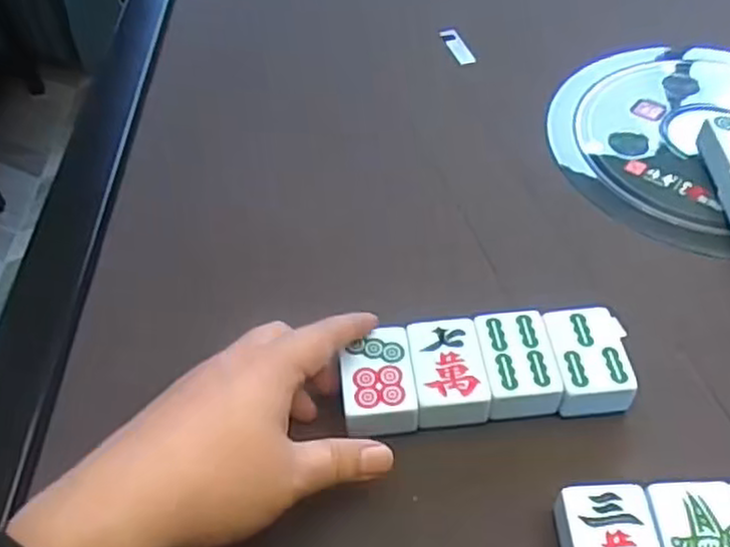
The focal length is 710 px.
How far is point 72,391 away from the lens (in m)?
0.40

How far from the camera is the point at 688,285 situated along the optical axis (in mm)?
432

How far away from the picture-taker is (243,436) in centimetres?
28.7

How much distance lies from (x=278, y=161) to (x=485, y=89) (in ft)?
0.62

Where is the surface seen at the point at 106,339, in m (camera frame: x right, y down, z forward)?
(-0.154, 0.039, 0.421)

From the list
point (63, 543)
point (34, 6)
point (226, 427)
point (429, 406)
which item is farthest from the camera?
point (34, 6)

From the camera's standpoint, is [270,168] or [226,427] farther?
[270,168]

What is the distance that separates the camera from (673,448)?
0.36m

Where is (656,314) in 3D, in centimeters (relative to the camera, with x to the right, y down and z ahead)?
(17.3, 2.4, 41.9)

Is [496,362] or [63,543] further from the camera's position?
[496,362]

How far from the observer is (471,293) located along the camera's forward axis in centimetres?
44.8

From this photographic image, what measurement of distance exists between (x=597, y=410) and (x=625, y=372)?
0.96 inches

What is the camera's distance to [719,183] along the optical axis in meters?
0.47

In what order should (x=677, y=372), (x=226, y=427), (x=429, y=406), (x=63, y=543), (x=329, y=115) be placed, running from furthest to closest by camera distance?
1. (x=329, y=115)
2. (x=677, y=372)
3. (x=429, y=406)
4. (x=226, y=427)
5. (x=63, y=543)

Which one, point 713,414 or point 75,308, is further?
point 75,308

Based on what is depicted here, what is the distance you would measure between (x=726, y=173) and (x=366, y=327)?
264 mm

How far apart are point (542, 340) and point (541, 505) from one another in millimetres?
85

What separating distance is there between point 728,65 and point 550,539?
0.42m

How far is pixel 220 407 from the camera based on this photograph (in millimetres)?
289

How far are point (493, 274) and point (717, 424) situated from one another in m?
0.15

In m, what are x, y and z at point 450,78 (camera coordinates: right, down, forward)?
(0.071, -0.161, 0.583)

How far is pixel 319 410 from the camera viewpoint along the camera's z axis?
1.244 feet

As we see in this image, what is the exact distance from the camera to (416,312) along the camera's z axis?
456 mm
